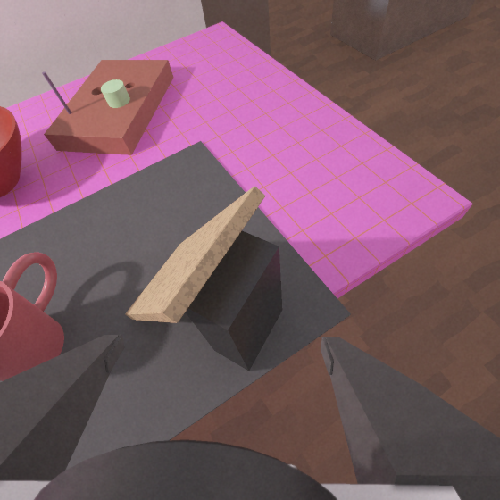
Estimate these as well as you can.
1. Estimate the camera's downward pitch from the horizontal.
58°
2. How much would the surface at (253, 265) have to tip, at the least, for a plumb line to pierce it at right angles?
0°
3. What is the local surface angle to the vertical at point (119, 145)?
0°
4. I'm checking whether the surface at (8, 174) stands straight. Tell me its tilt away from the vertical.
34°
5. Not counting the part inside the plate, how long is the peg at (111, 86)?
22 mm
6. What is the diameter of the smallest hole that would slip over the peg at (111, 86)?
31 mm
